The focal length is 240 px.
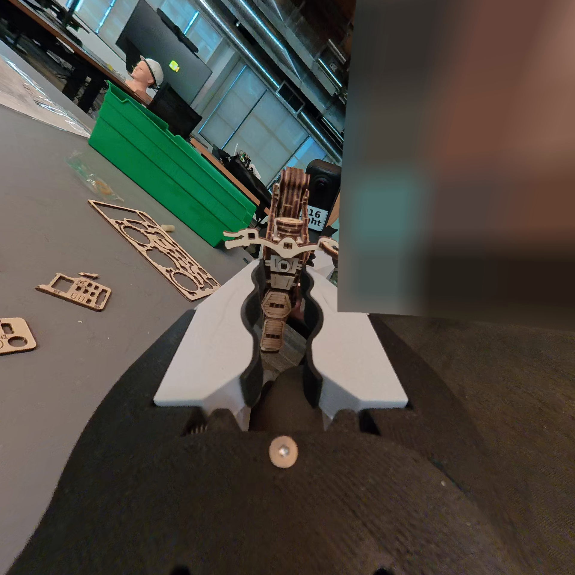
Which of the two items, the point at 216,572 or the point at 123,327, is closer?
the point at 216,572

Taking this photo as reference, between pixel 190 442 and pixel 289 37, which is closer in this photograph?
pixel 190 442

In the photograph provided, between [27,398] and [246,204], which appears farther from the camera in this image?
[246,204]

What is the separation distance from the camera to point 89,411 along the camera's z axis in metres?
0.129

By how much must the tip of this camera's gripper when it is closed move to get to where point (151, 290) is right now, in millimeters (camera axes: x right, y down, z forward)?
(-136, 18, 88)

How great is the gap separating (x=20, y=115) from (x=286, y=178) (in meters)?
0.426

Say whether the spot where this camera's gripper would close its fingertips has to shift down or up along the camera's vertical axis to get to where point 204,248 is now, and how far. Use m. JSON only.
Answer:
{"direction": "up", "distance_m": 0.057}

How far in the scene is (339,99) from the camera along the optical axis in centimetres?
414.7

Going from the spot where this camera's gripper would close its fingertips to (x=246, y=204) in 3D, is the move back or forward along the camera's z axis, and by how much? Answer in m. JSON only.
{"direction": "forward", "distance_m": 0.478}

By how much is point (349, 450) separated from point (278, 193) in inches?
4.78

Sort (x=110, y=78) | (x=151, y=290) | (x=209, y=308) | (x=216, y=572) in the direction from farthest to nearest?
(x=110, y=78), (x=151, y=290), (x=209, y=308), (x=216, y=572)

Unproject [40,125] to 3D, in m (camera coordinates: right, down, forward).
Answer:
(-0.342, -0.224, 0.334)

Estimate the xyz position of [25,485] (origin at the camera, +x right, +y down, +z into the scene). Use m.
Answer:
(-0.104, 0.079, 0.096)

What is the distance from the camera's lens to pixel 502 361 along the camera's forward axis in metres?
0.172

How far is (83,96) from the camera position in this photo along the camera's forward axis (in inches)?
91.96

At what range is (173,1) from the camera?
4.875 meters

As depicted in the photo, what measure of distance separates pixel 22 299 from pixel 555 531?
304mm

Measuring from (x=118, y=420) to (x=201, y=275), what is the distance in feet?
0.970

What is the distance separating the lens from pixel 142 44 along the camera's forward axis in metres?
4.441

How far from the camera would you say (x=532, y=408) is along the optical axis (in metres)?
0.144

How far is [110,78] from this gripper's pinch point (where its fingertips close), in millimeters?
3153

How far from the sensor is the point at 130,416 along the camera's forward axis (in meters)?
0.060

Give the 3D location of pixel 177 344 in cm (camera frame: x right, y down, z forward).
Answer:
(-3.7, 1.9, 8.0)

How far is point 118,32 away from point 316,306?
7.704 m

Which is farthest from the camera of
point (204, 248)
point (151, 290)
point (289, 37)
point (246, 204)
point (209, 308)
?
point (289, 37)

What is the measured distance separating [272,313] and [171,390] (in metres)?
0.088

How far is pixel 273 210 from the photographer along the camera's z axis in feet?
0.452
